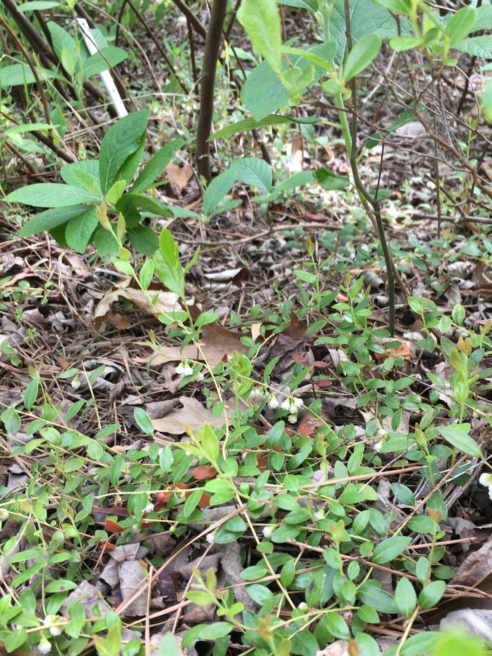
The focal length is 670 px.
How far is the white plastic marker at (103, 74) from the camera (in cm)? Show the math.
Edge pixels: (79, 17), (124, 117)
True size parallel to the image plane ≈ 10.7 cm
Size in the image = √((124 − 79)² + (117 − 17)²) = 110 px
Depth = focal length × true size / size in the image = 670 × 10.7 / 110 = 65.2 cm
